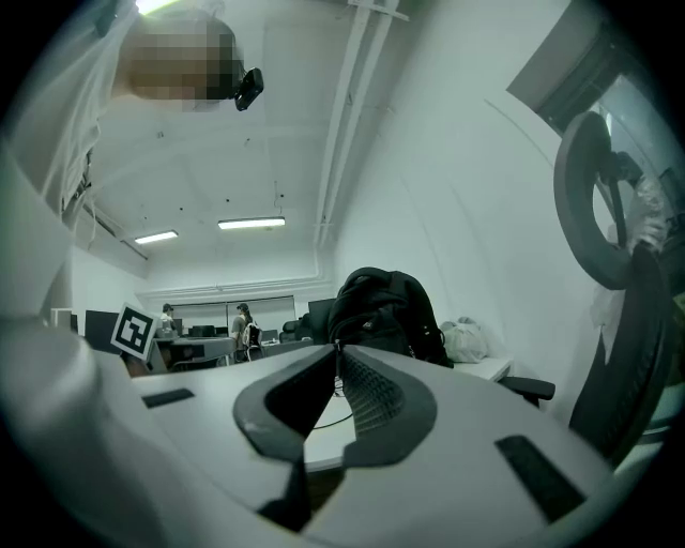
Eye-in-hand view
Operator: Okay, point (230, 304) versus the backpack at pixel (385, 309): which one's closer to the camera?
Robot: Between point (230, 304) and the backpack at pixel (385, 309), the one closer to the camera is the backpack at pixel (385, 309).
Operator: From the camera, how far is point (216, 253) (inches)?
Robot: Point (216, 253) lies at roughly 126.6 in from the camera.
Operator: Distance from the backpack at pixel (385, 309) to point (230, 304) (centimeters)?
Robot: The distance from point (230, 304) to the backpack at pixel (385, 309) is 428.5 cm.
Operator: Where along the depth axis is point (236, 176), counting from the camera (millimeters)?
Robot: Along the camera's viewing axis, point (236, 176) is 2066 mm out.
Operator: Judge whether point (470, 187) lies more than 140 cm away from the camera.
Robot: No
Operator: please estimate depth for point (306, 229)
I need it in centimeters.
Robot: The camera is separated from point (306, 229) by 366.3 cm.
